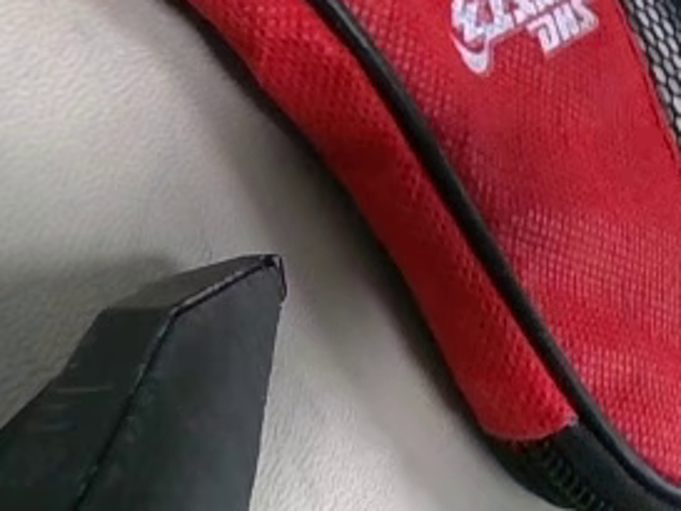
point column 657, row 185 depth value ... 16.4 centimeters.
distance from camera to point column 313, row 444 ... 11.6 centimeters.
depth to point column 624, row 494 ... 13.4 centimeters.
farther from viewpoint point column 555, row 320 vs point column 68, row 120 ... Point column 555, row 320.
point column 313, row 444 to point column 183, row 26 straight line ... 5.0 centimeters.
